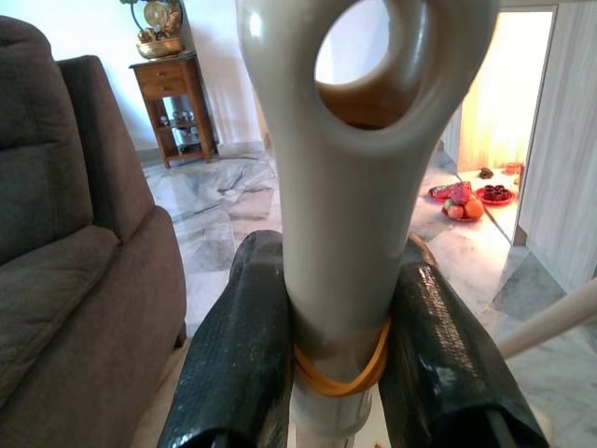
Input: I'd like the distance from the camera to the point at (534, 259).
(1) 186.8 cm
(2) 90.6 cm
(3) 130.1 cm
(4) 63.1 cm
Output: (3) 130.1 cm
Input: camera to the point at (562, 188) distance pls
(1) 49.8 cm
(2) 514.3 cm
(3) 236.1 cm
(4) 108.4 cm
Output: (4) 108.4 cm
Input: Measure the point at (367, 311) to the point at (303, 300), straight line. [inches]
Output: 0.4 in.
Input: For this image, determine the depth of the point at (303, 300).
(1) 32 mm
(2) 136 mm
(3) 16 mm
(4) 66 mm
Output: (4) 66 mm
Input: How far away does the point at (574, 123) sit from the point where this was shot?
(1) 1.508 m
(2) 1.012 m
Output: (2) 1.012 m
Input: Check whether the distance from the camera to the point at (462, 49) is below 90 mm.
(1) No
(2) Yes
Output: (2) Yes
